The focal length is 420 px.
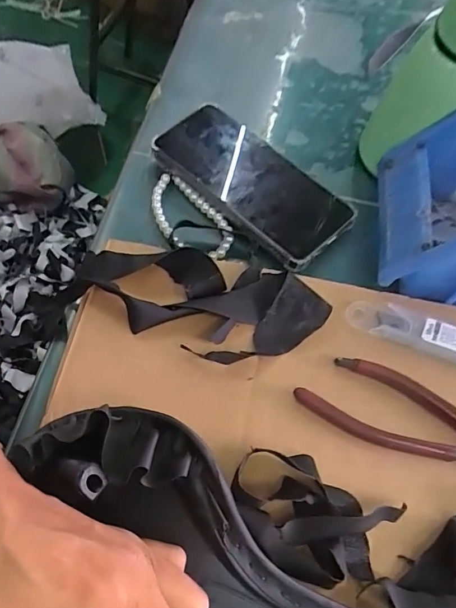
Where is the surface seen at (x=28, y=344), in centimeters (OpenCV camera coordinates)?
(-51.4, 10.3, 99.9)

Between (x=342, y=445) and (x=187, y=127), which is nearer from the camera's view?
(x=342, y=445)

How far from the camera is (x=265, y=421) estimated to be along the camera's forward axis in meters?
0.276

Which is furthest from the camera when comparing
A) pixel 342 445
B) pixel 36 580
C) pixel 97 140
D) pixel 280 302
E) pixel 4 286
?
pixel 97 140

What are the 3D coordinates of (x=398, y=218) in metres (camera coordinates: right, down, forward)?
(0.112, -0.048, 0.365)

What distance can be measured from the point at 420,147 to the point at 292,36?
267 mm

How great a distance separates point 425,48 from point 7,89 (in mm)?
1292

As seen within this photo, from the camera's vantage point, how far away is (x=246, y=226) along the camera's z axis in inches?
14.47

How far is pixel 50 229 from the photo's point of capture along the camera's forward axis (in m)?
1.273

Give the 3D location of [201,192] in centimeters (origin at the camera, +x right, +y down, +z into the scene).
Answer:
(-2.9, -8.0, 38.3)

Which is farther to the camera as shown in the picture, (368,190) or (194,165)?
(368,190)

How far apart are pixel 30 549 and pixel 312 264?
29.9 centimetres

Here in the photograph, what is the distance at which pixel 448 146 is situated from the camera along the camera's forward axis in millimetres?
402

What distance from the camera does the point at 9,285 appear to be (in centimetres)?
103.2

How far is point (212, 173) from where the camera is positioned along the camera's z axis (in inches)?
15.20

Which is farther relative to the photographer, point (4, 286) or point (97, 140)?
point (97, 140)

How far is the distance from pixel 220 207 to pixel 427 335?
17.8 centimetres

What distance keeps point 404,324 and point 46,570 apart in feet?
0.927

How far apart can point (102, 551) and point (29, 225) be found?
1.225 m

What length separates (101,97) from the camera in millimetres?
1687

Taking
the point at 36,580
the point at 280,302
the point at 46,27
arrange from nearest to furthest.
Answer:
the point at 36,580, the point at 280,302, the point at 46,27

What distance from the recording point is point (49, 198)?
1262 mm

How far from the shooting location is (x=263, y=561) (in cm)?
18.5
